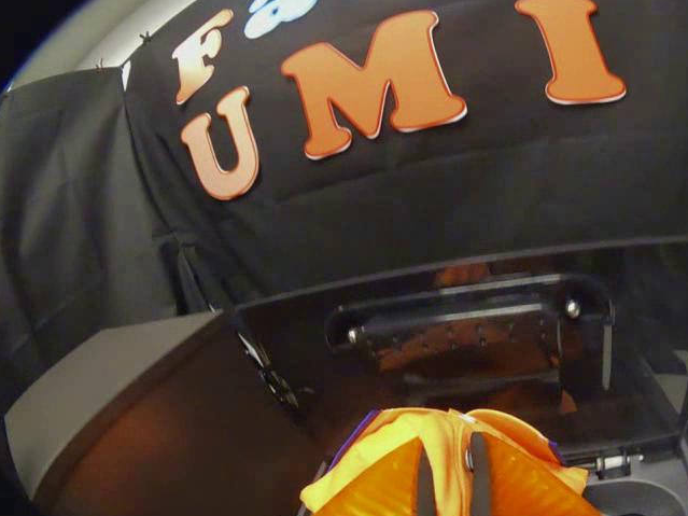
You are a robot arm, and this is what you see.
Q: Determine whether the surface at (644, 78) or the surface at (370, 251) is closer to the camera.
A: surface at (644, 78)
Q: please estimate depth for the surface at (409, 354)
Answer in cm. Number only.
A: 27.7
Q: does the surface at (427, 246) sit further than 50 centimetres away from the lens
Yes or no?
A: yes
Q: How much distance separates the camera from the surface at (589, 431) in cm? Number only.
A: 22.9
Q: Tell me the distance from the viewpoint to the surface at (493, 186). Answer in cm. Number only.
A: 65.3
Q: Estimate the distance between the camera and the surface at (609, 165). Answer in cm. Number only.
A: 51.8
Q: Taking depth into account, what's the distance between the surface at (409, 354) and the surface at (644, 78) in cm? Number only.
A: 75.4
